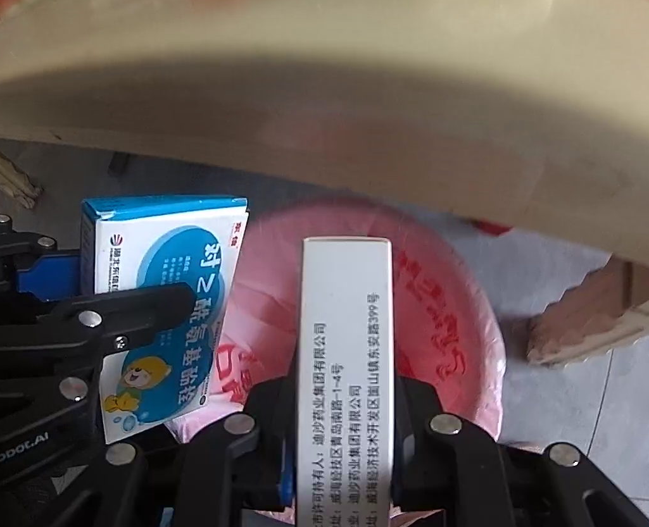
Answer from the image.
[request] Estimate the distance between the camera and the pink-lined bin near 447,326. Measure in centimeters. A rough figure will do. Reply in plain English.
[reply] Its depth is about 33 centimetres.
[request] Is point 189,304 more distant from the camera than 9 centimetres? True or false?
[reply] true
[request] Out of the white medicine box near 345,396 and point 397,151, which is closer in? Reply in plain English.
[reply] It looks like the white medicine box near 345,396 is nearer.
[request] Please identify which of point 233,202 and point 100,318 is nearest the camera. Reply in plain English.
[reply] Looks like point 100,318.
[request] Which lies at a shorter distance from the camera: point 584,183 or point 100,356? Reply in plain English.
[reply] It looks like point 100,356 is nearer.
